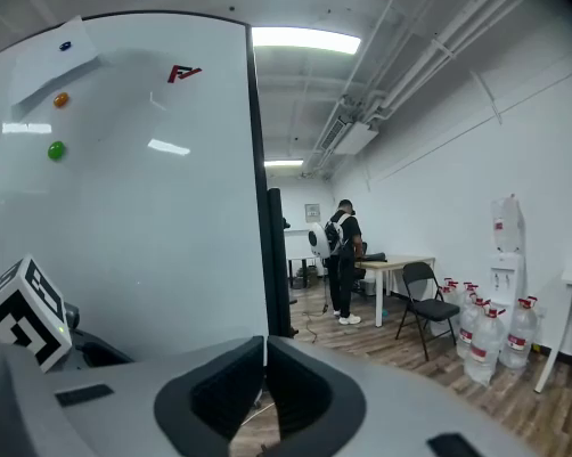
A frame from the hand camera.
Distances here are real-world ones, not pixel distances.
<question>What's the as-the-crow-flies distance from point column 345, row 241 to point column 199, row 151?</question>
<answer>Approximately 218cm.</answer>
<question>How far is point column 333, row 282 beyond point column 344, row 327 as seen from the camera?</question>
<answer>Approximately 48cm.</answer>
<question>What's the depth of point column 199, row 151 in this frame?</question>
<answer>Approximately 25cm.</answer>
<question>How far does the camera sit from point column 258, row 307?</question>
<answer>Approximately 26cm.</answer>
